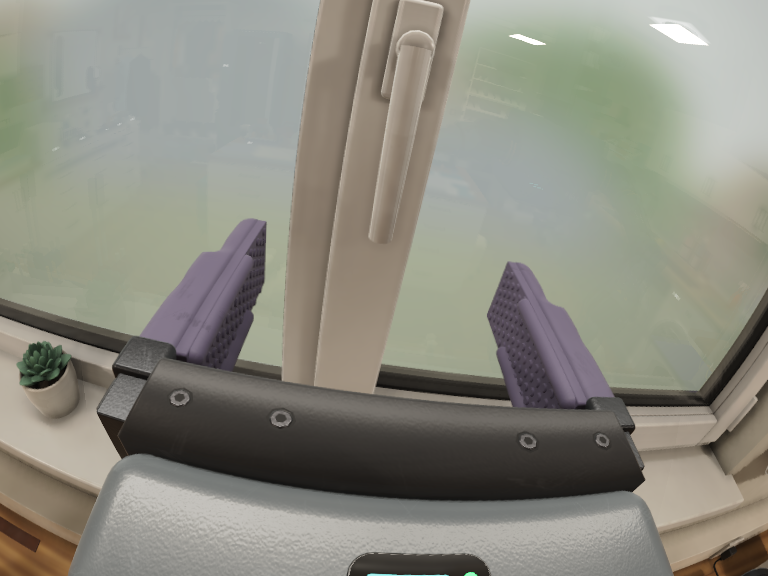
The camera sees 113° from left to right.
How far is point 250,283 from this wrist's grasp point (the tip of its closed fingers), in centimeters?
5.2

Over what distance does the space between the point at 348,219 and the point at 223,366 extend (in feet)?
0.638

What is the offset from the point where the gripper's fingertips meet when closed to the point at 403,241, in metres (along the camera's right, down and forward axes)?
(0.015, -0.029, 0.142)

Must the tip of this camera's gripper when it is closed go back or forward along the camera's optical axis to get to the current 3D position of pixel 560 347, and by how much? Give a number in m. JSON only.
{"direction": "back", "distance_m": 0.047}

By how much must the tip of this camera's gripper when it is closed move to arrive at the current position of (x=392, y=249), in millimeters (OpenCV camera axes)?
(6, -23, 145)

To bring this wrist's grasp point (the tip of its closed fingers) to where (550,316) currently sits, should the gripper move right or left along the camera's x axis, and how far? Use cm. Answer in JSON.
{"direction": "right", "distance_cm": 5.4}

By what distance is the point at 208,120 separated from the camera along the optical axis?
325 mm

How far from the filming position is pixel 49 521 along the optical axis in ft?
1.374

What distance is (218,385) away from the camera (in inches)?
2.43

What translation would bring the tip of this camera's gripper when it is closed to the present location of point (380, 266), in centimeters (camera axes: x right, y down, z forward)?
(-0.3, -1.0, 15.4)

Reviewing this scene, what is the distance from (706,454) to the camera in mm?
520

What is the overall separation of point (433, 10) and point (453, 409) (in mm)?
232

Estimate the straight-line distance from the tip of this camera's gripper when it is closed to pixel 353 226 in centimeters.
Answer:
14.2

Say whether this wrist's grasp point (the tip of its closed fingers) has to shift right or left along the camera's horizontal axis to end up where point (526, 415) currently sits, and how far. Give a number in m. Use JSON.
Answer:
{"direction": "right", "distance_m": 0.027}

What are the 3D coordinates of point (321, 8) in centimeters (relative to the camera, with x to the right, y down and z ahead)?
(-4.4, -19.5, 22.1)

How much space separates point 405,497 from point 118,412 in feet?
0.185

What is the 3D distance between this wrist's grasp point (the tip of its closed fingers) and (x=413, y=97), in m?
0.104

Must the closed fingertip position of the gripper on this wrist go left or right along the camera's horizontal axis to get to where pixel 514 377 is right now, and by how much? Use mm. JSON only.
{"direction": "right", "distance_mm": 45}

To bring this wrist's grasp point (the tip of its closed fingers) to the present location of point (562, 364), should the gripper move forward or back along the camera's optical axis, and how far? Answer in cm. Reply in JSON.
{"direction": "back", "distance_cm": 5.3}

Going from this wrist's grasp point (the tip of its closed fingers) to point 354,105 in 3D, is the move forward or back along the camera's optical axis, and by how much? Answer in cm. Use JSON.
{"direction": "forward", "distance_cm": 8.8}
